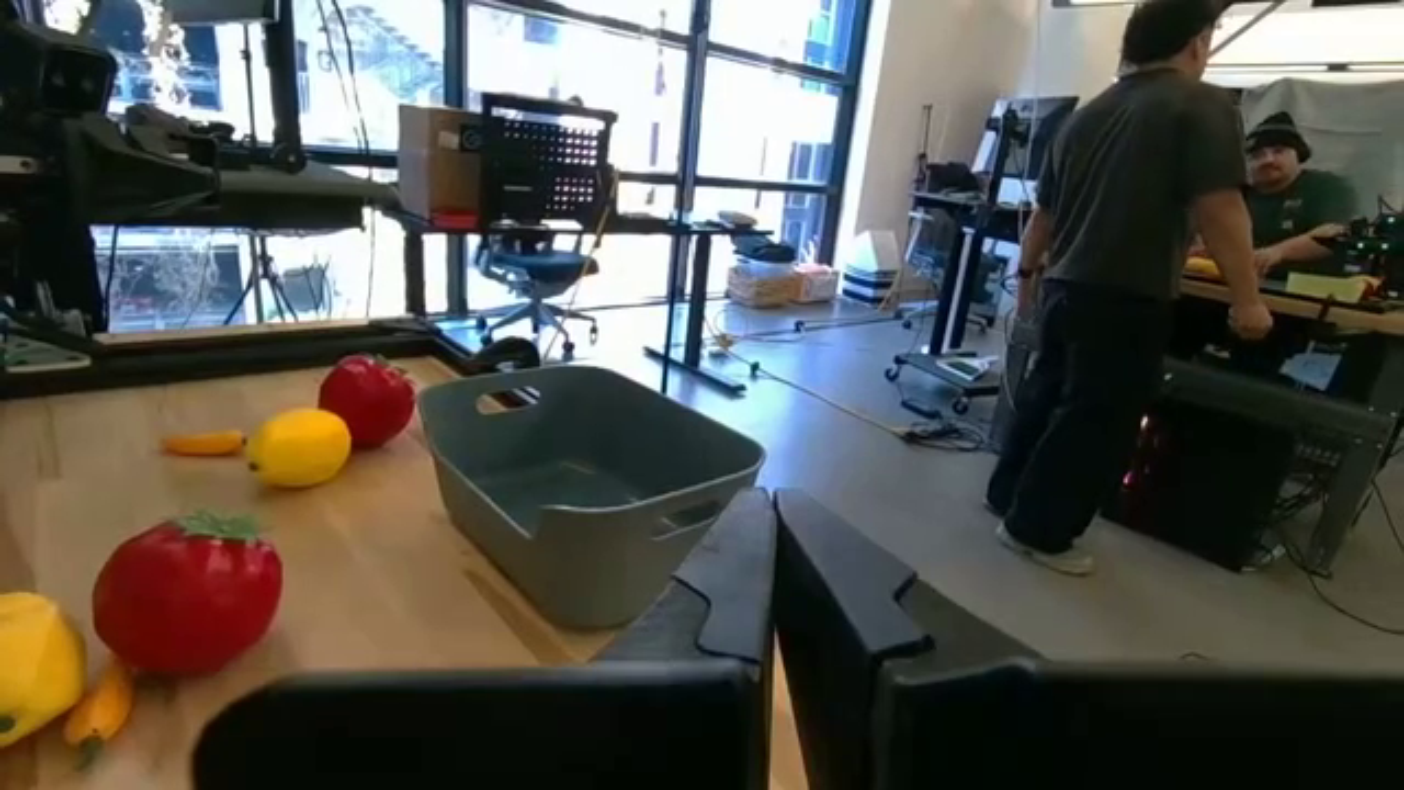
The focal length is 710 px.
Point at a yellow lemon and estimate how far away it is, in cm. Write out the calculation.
Pixel: (299, 446)
Edge pixels: (298, 409), (298, 486)
Size in pixels = 486 − 409 = 77 px
Physical size ≈ 5.0 cm
Depth = focal length × physical size / size in pixels = 710 × 5.0 / 77 = 46.1 cm
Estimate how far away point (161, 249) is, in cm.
280.4
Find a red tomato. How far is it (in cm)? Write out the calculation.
Pixel: (187, 589)
Edge pixels: (187, 518), (187, 672)
Size in pixels = 672 − 518 = 154 px
Physical size ≈ 6.4 cm
Depth = focal length × physical size / size in pixels = 710 × 6.4 / 154 = 29.5 cm
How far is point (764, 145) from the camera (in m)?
5.072
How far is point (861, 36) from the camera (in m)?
5.217
